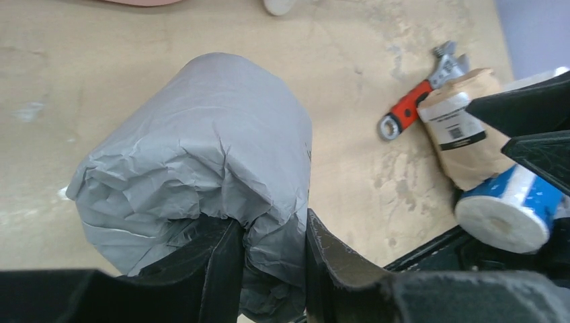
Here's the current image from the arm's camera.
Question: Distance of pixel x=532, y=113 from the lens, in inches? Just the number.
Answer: 9.9

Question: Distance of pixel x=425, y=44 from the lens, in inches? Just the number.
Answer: 18.4

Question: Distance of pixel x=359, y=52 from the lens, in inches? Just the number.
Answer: 15.6

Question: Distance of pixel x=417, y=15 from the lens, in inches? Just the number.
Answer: 18.4

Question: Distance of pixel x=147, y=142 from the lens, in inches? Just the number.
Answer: 3.9

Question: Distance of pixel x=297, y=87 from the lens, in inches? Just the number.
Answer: 13.5

